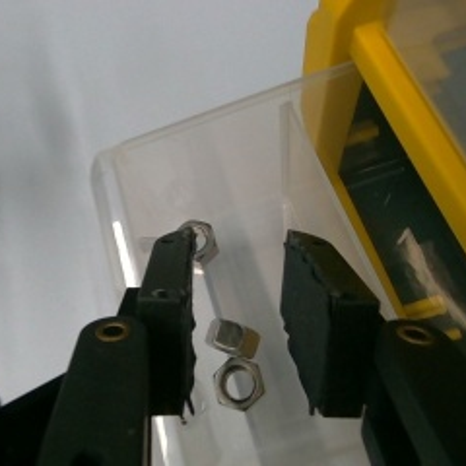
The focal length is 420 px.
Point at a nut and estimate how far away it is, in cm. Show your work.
Position in the image: (235, 364)
Edge pixels: (220, 402), (257, 365)
Span in pixels = √((257 − 220)² + (402 − 365)²) = 52 px
Real span ≈ 2.2 cm
Depth = focal length × real span ÷ span in pixels = 420 × 2.2 ÷ 52 = 17.8 cm
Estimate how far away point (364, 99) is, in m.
0.173
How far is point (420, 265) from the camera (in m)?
0.207
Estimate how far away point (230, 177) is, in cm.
19.7
